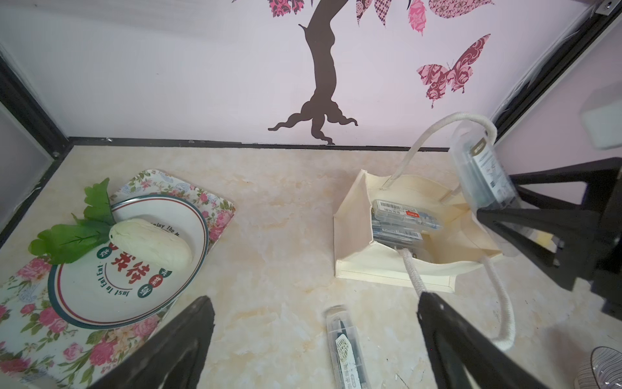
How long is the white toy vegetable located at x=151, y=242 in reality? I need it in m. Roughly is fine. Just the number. 0.13
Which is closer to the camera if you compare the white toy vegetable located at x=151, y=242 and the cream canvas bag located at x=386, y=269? white toy vegetable
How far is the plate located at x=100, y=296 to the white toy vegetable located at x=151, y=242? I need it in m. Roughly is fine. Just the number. 0.09
